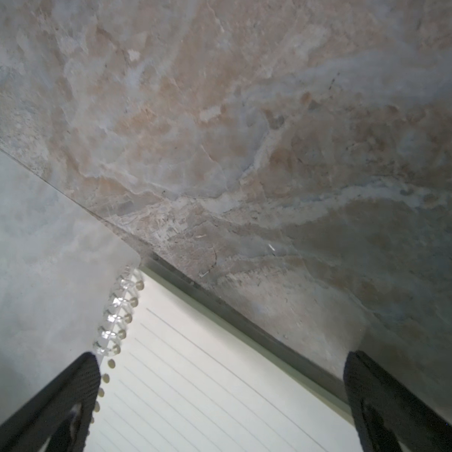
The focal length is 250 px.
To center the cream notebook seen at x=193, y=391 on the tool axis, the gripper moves 11 millimeters left and 40 millimeters down.
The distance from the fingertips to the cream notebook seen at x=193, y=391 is 44 millimeters.
